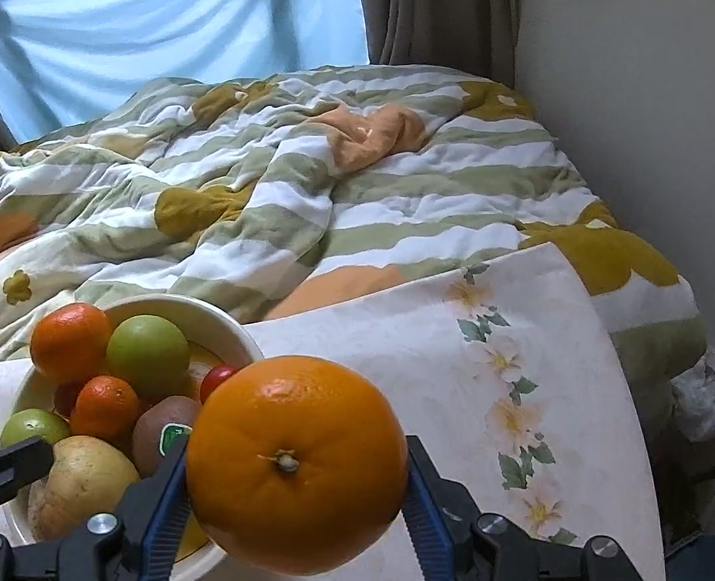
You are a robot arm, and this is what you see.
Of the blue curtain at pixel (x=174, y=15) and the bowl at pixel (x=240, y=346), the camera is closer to the bowl.
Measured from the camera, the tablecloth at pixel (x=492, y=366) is 0.251 meters away.
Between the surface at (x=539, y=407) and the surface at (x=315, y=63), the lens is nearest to the surface at (x=539, y=407).
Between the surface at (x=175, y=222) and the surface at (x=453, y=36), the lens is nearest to the surface at (x=175, y=222).
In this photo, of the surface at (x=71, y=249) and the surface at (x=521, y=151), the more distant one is the surface at (x=521, y=151).
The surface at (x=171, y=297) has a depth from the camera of 0.251 meters.
